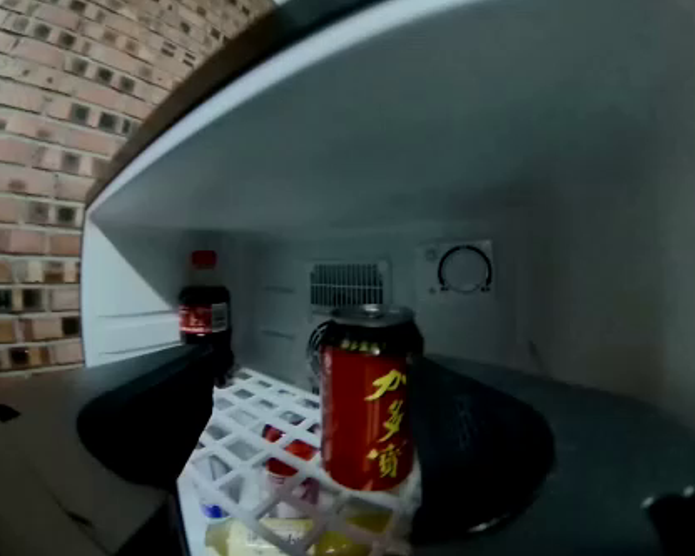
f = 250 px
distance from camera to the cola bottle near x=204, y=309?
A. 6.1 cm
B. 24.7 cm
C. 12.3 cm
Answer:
B
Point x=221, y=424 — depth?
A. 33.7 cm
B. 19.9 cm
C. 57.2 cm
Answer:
B
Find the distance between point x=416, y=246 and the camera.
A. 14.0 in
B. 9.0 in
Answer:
B
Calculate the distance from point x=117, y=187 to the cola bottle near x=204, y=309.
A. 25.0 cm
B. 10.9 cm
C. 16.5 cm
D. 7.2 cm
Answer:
C
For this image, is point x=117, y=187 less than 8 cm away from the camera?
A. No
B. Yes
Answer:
A
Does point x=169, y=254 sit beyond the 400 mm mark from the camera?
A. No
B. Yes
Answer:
A
